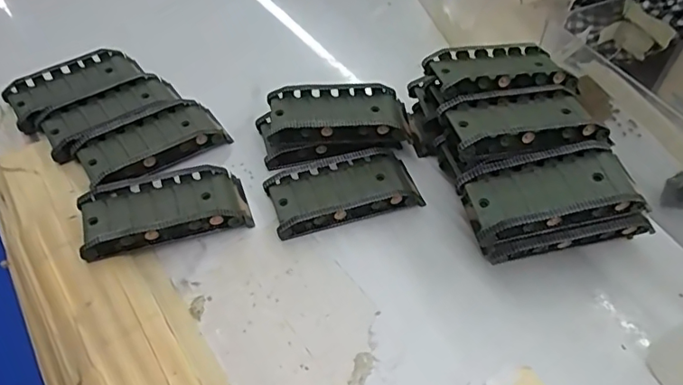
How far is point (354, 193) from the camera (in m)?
0.329
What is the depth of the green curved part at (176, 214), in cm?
32.0
